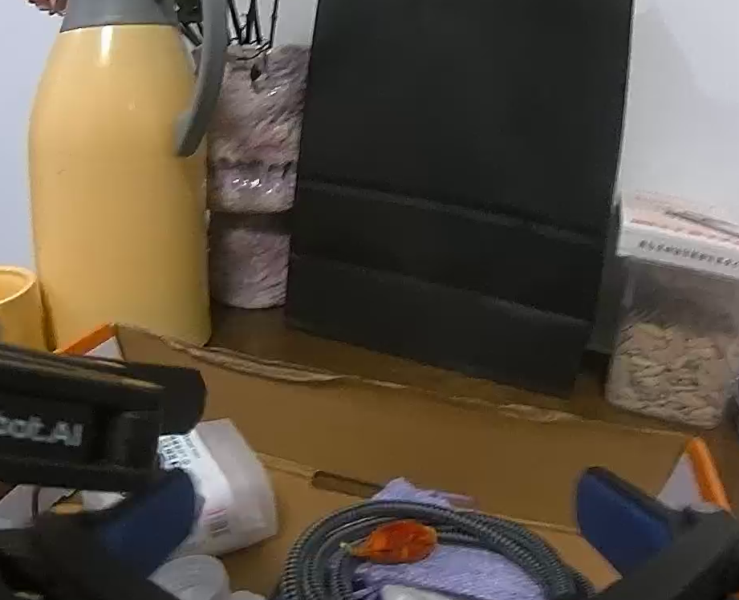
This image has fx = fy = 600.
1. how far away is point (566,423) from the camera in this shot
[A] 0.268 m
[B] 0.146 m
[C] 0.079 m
A
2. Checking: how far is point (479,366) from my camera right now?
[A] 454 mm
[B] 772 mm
A
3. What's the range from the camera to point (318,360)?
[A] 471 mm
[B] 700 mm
A
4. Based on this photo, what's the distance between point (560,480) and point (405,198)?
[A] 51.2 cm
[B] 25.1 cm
B
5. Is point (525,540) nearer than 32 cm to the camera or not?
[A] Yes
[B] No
A
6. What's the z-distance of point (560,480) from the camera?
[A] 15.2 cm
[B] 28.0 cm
B
